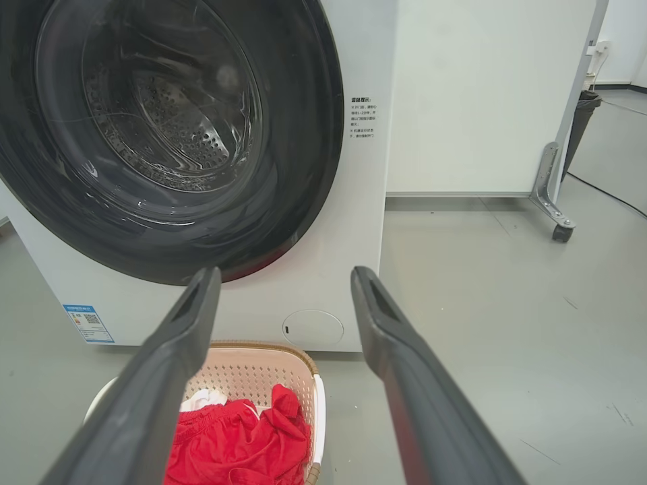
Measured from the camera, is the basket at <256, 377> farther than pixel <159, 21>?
Yes.
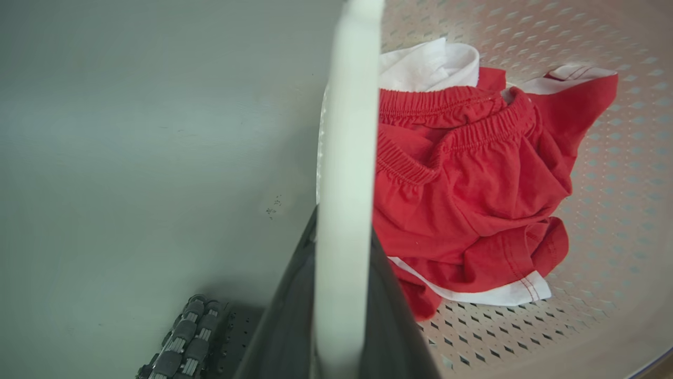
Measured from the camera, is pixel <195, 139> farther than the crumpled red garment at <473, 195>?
Yes.
